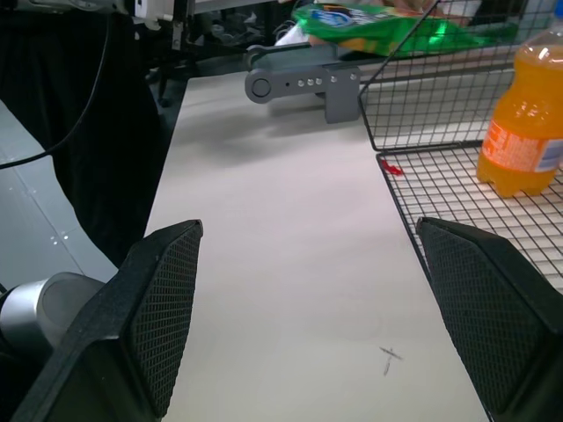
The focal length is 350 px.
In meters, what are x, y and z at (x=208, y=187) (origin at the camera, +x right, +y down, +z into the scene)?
(-0.074, -0.024, 0.373)

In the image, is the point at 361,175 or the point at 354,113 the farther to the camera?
the point at 354,113

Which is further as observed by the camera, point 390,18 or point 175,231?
point 390,18

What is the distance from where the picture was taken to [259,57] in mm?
470

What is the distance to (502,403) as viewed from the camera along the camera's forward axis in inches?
2.62

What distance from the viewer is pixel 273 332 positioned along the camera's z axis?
23.8cm

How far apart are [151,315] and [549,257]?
0.313 m

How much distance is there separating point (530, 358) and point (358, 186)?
302 millimetres

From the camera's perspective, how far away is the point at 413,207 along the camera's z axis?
1.072 ft

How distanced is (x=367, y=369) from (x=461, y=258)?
16.1 cm

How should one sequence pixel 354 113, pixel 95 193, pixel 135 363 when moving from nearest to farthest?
1. pixel 135 363
2. pixel 354 113
3. pixel 95 193

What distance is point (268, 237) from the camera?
1.014 feet

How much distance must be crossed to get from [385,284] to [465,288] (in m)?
0.193

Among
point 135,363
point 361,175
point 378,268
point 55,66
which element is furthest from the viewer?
point 55,66

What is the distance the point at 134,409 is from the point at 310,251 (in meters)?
0.236

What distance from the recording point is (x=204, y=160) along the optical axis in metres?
0.417

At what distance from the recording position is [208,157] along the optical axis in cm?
41.9

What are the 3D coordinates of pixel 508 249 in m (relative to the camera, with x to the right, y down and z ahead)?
(0.050, 0.008, 0.074)

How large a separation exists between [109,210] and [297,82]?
25.02 inches

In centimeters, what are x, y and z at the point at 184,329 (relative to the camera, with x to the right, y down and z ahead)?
(-2.3, 2.9, 8.5)

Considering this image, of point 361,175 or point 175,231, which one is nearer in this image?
point 175,231

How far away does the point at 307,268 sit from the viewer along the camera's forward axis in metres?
0.279

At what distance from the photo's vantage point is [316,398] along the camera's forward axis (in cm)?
20.4
